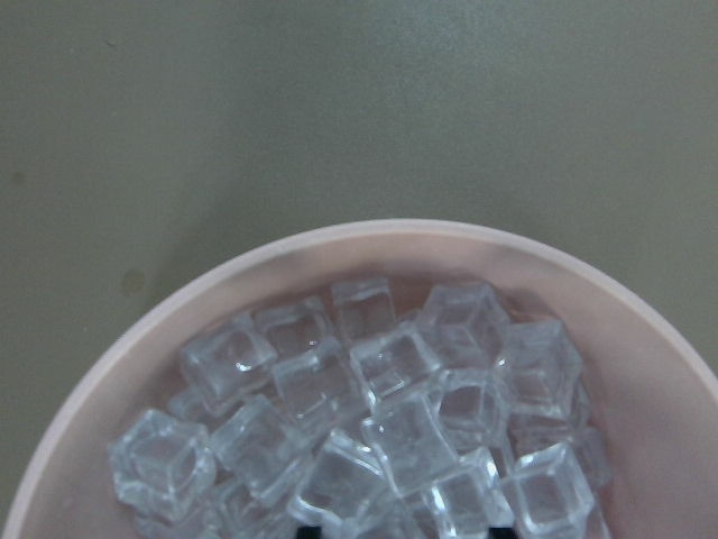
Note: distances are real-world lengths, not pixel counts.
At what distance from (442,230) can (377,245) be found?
0.019 meters

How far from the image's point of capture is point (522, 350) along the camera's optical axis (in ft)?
0.558

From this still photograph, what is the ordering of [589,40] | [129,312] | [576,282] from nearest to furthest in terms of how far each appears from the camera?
[576,282] → [129,312] → [589,40]

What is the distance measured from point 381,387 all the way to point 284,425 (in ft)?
0.109

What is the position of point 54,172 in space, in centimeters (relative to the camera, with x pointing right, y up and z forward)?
(-13.2, 4.1, 22.3)

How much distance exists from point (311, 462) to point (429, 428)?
0.039 metres

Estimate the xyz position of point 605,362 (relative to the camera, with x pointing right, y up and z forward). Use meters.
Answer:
(0.078, -0.030, 0.165)

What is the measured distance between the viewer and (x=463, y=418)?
173 mm

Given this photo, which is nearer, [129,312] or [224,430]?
[224,430]

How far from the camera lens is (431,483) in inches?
6.57

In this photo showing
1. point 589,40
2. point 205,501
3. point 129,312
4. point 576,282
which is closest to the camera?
point 576,282

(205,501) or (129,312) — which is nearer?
(205,501)

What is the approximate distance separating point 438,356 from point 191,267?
117mm

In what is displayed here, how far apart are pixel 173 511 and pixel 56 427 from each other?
5.0 cm

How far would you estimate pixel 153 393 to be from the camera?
161mm

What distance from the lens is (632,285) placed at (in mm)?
241

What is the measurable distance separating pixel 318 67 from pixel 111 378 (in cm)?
16.2

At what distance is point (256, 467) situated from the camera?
16.2cm

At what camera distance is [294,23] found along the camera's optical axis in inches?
9.18

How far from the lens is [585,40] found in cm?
24.3

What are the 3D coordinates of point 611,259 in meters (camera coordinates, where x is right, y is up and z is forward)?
(0.117, 0.004, 0.240)

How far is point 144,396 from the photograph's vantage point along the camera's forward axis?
0.521ft

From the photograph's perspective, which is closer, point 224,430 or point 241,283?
point 241,283
